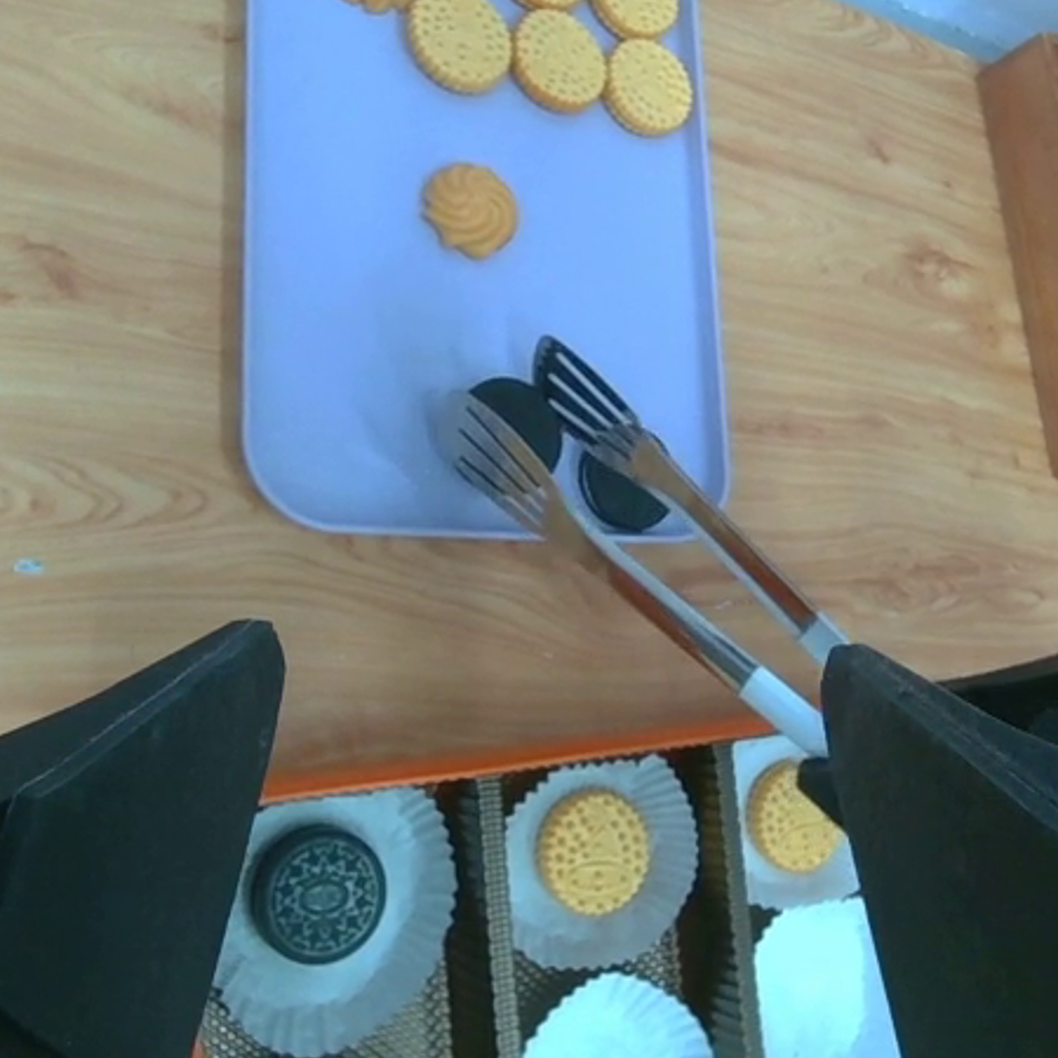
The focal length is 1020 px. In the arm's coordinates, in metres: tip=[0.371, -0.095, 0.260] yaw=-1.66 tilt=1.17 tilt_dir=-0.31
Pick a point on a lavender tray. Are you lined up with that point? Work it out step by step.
Lavender tray: pixel (335, 304)
Spot straight below the gripper: (227, 719)
Offset right in the image: about 0.025 m
Offset up in the image: about 0.163 m
Image right, in the arm's axes = (cos(yaw), sin(yaw)) = (cos(-1.66), sin(-1.66)) = (-0.089, -0.996)
Image up, in the arm's axes = (-sin(yaw), cos(yaw)) = (0.996, -0.089)
Move = offset right * image right + offset up * image up = 0.025 * (-0.089, -0.996) + 0.163 * (0.996, -0.089) = (0.160, -0.039) m
Target = tip + move = (0.371, -0.095) + (0.160, -0.039) = (0.531, -0.134) m
Distance to move = sqrt(0.160^2 + (-0.039)^2) = 0.165 m
Lined up (within 0.02 m)? 0.165 >= 0.02, so no
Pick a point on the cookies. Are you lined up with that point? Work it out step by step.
Cookies: pixel (560, 57)
Spot straight below the gripper: (227, 719)
Offset right in the image: about 0.114 m
Offset up in the image: about 0.301 m
Image right, in the arm's axes = (cos(yaw), sin(yaw)) = (cos(-1.66), sin(-1.66)) = (-0.089, -0.996)
Image up, in the arm's axes = (-sin(yaw), cos(yaw)) = (0.996, -0.089)
Move = offset right * image right + offset up * image up = 0.114 * (-0.089, -0.996) + 0.301 * (0.996, -0.089) = (0.290, -0.140) m
Target = tip + move = (0.371, -0.095) + (0.290, -0.140) = (0.661, -0.235) m
Distance to move = sqrt(0.290^2 + (-0.140)^2) = 0.322 m
Lined up (within 0.02 m)? 0.322 >= 0.02, so no
